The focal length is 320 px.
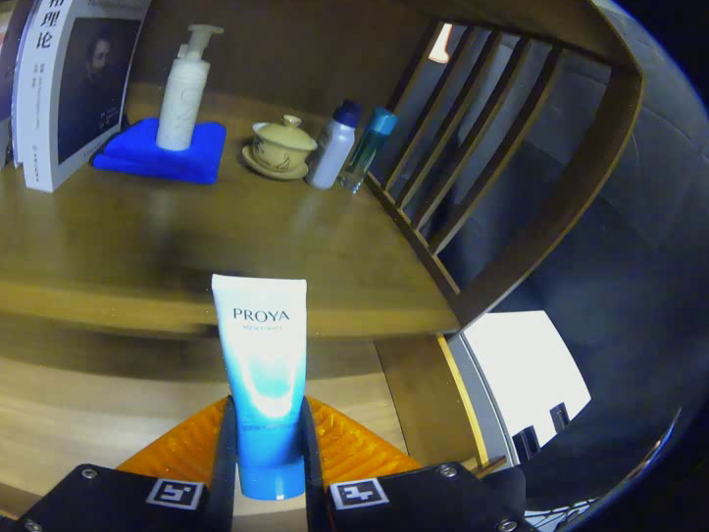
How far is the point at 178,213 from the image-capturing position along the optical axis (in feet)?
0.826

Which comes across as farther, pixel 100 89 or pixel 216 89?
pixel 216 89

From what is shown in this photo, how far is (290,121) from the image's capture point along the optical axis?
0.341m

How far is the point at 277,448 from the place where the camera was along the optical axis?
0.362ft

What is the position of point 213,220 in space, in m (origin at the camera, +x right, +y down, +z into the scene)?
(-0.126, -0.048, 0.268)

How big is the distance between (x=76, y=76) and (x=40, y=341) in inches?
11.37

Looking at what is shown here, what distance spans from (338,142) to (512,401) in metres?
0.540

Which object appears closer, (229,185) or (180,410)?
(180,410)

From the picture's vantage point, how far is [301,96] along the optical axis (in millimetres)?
407

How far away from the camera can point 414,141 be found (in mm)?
412

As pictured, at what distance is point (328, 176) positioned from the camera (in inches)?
15.19

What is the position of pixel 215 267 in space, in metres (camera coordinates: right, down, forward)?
(-0.105, 0.001, 0.228)

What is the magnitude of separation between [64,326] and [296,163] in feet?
1.028

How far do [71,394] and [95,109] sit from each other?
12.81 inches

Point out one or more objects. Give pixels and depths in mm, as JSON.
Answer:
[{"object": "white pump bottle", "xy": [185, 91], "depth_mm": 252}, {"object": "wooden countertop", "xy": [122, 253], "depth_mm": 191}, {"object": "folded blue cloth", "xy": [166, 150], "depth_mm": 285}, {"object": "blue-and-white tube", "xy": [264, 361], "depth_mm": 127}, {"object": "lidded tea bowl", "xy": [280, 145], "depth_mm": 331}, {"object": "pulled-out wooden drawer", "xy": [24, 410], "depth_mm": 133}]

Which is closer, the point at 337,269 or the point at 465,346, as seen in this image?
the point at 337,269

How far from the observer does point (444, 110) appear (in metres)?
0.370

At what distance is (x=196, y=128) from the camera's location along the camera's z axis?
0.358 m
